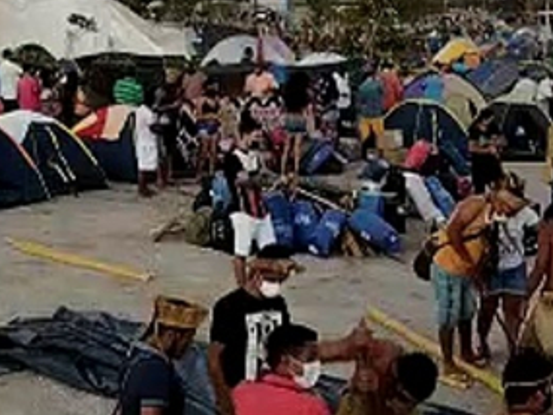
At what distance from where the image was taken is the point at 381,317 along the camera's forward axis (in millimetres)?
9872

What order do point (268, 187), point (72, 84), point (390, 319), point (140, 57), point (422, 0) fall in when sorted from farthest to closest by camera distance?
point (422, 0)
point (140, 57)
point (72, 84)
point (268, 187)
point (390, 319)

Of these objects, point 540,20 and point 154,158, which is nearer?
point 154,158

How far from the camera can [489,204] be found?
25.8 feet

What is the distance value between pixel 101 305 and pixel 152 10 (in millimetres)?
33324

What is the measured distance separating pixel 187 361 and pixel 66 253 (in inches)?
175

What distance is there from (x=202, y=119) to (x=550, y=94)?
635 centimetres

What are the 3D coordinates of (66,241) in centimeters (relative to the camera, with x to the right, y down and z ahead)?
(-191, 31, 1260)

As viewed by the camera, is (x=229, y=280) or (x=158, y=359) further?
(x=229, y=280)

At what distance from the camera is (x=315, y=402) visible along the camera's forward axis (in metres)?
4.40

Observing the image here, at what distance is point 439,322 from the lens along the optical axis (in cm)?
830

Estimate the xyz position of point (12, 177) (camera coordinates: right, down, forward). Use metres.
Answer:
(-2.75, -0.32, 14.40)

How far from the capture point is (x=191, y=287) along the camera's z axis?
35.8 ft

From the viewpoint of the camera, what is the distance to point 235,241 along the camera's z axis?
10959mm

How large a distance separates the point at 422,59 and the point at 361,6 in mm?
2403

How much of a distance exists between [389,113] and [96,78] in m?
5.66

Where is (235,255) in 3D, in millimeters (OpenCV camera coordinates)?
(-325, 379, 11027)

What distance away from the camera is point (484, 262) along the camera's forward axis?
26.4 feet

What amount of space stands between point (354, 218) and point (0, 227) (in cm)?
342

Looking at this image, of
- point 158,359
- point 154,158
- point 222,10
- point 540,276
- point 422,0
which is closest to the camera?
point 158,359

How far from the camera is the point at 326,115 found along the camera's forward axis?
20.1 metres

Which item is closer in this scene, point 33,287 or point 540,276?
point 540,276

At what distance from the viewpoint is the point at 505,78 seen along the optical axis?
2593 centimetres
